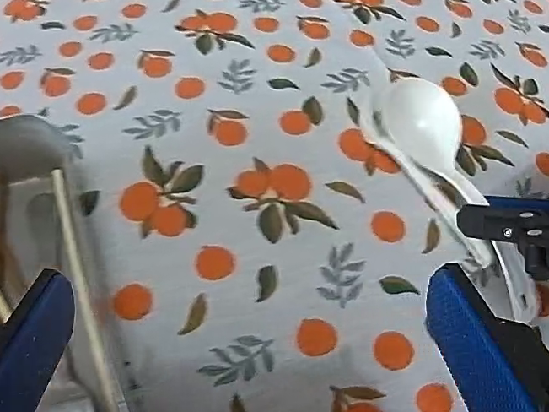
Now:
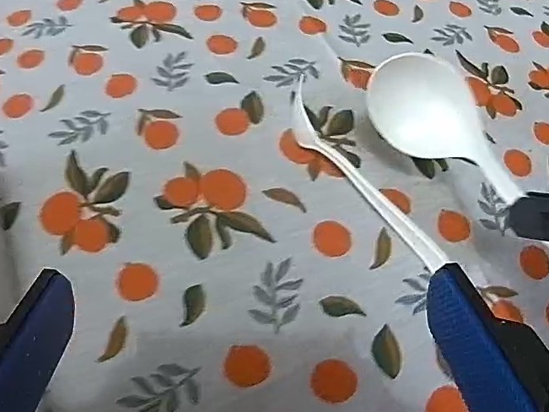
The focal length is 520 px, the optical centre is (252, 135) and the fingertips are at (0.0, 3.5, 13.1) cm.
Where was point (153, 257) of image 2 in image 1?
[228, 241]
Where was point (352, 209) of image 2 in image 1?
[406, 201]
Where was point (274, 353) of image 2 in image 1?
[340, 326]
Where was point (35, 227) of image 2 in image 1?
[115, 213]
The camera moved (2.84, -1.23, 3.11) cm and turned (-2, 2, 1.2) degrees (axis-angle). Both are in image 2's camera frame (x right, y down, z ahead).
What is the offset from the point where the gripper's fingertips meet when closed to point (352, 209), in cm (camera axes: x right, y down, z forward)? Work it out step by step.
Match in image 1: (406, 201)
Lens distortion: too large to triangulate
Depth by eye ≈ 27.7 cm
Right of the camera ≈ 5.5 cm
Down from the camera ≈ 4.0 cm
Offset = (right, down, depth) − fingertips = (5.5, 4.0, 27.7) − (0.0, 3.5, 13.1) = (5.5, 0.5, 14.6) cm
Between the fingers? no
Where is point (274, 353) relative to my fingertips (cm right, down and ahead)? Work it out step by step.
Match in image 1: (340, 326)
Lens distortion: too large to triangulate
Depth by eye ≈ 22.6 cm
Right of the camera ≈ 1.0 cm
Down from the camera ≈ 10.1 cm
Offset = (right, down, depth) − fingertips = (1.0, 10.1, 22.6) − (0.0, 3.5, 13.1) = (1.0, 6.6, 9.5) cm
Between the fingers? no
